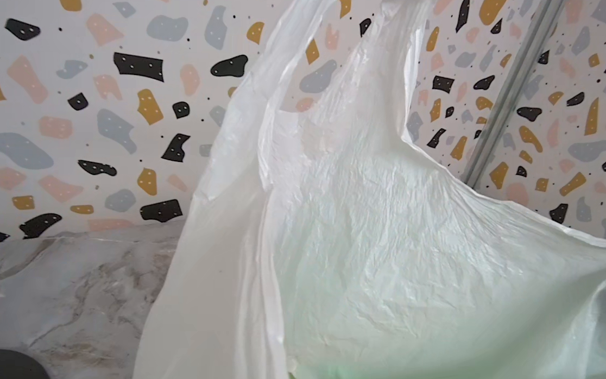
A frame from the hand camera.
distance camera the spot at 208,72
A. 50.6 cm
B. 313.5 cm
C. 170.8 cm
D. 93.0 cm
A
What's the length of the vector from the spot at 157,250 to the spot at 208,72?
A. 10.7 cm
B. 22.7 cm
B
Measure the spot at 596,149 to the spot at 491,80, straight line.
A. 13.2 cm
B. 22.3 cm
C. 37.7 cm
B
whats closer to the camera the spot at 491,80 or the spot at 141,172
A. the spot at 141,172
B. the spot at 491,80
A
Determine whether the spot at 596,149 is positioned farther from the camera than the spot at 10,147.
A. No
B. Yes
B
